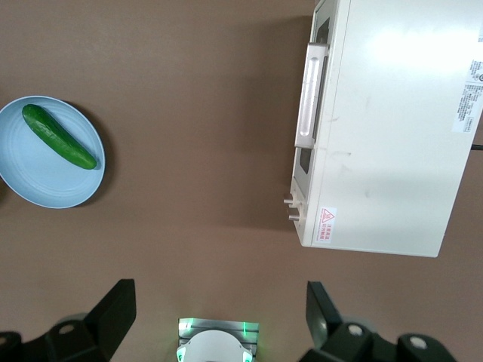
- Give a pixel on the handle, and its distance along the optical axis in cm.
- 309,93, 37.7 centimetres
